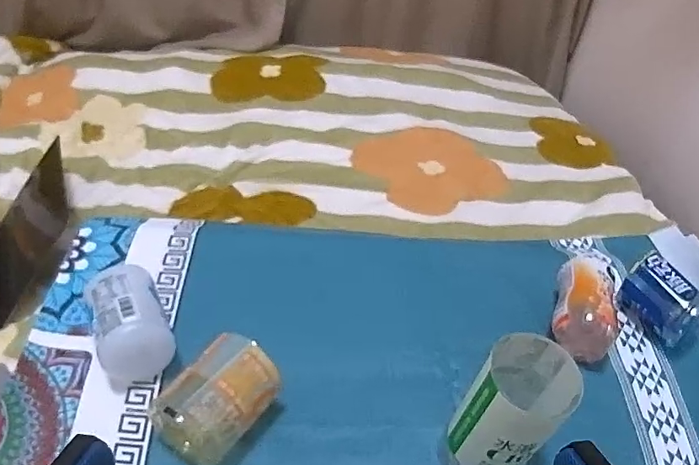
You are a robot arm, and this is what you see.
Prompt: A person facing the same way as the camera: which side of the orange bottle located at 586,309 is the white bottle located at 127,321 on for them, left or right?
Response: left

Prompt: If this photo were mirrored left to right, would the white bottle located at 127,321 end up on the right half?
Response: yes

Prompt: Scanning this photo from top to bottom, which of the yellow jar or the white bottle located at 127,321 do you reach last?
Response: the yellow jar

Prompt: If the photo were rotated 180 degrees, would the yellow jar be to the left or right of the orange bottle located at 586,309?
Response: right

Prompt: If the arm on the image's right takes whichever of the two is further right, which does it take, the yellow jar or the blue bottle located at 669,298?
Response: the blue bottle

